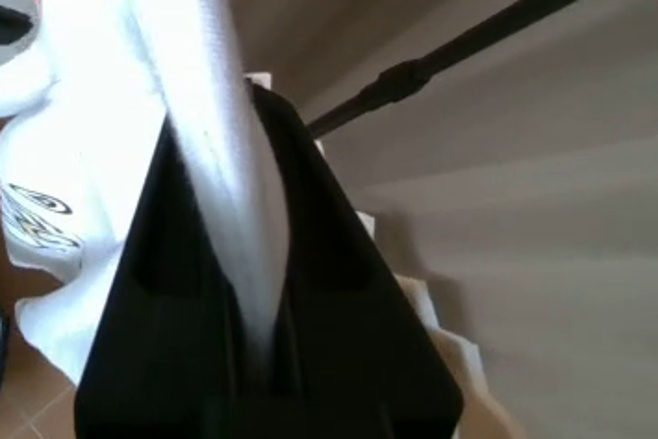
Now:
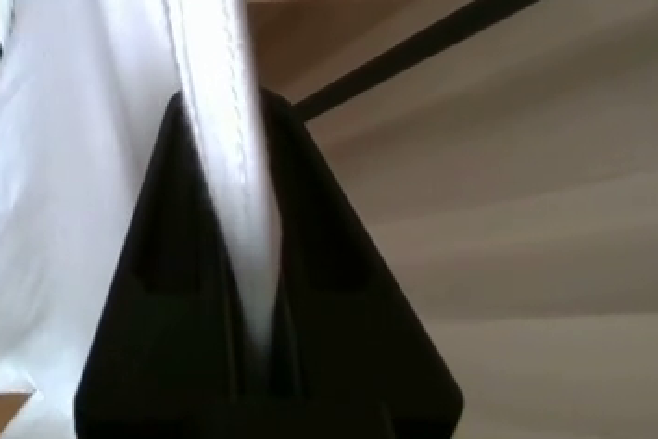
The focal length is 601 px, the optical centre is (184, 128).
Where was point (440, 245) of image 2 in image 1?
[596, 180]
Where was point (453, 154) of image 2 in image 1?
[606, 86]
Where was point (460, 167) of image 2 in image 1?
[615, 100]
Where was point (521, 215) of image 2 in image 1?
out of view
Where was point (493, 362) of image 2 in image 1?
out of view
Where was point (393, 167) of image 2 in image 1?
[538, 102]
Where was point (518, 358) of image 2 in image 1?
out of view
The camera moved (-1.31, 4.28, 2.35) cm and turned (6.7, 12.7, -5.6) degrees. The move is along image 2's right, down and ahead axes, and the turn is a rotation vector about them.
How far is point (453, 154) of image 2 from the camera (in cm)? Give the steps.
In image 1: (606, 86)
Lens distortion: small
With the camera's turn undone = (606, 86) rotated by (-6.7, -12.7, 5.6) degrees = (431, 188)
Disparity in y = 188 − 154 = 34 px
Pixels from centre = 188 − 128 = 60 px
Depth = (focal length × move down − pixels from centre × move ahead) / disparity = (601 × 4.28 − 60 × 2.35) / 34 = (2572.28 − 141) / 34 = 2431.28 / 34 = 71.5 cm
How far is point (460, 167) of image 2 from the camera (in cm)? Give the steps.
In image 1: (615, 100)
Lens distortion: small
With the camera's turn undone = (615, 100) rotated by (-6.7, -12.7, 5.6) degrees = (437, 201)
Disparity in y = 201 − 167 = 34 px
Pixels from centre = 201 − 128 = 73 px
Depth = (focal length × move down − pixels from centre × move ahead) / disparity = (601 × 4.28 − 73 × 2.35) / 34 = (2572.28 − 171.55) / 34 = 2400.73 / 34 = 70.6 cm
